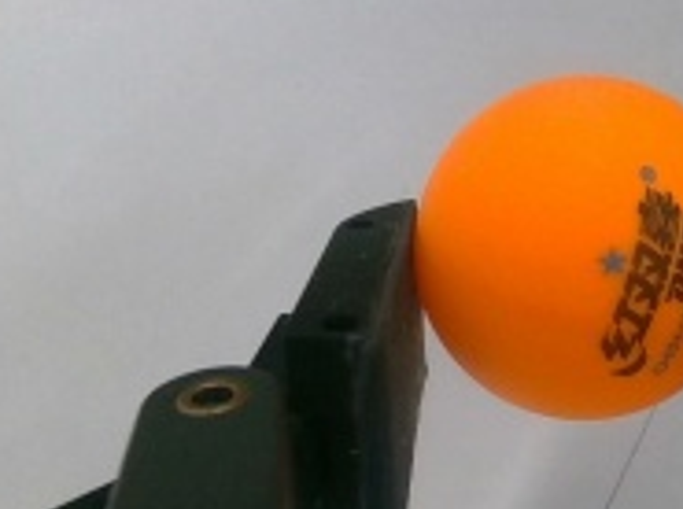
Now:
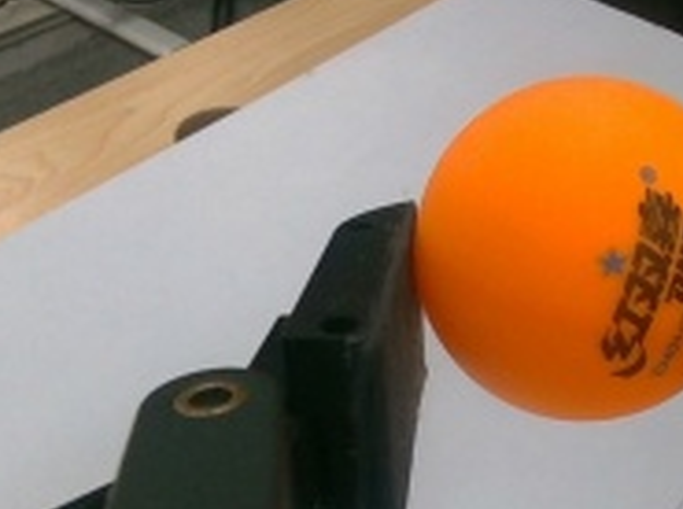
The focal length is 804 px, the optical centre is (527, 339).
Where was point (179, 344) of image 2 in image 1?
out of view
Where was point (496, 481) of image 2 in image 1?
out of view
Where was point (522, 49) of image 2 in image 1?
out of view
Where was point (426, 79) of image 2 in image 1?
out of view
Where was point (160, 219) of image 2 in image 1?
out of view
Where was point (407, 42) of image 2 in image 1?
out of view
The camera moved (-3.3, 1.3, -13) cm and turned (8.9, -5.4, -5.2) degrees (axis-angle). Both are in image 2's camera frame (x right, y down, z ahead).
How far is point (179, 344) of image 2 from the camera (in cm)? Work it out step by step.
In image 1: out of view, so can't triangulate
Depth by eye: about 31.3 cm
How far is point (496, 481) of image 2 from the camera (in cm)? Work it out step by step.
In image 1: out of view, so can't triangulate
Depth by eye: about 28.9 cm
